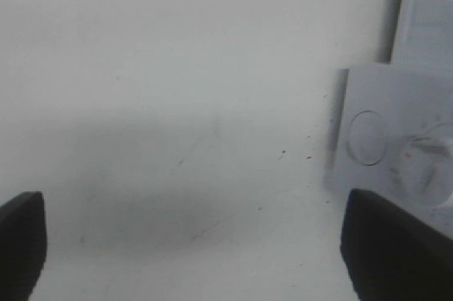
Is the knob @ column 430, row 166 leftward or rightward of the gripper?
right
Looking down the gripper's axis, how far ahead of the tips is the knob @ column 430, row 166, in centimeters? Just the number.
8.8
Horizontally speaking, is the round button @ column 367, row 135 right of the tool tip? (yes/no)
Yes
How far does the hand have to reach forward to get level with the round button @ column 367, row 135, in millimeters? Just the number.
156
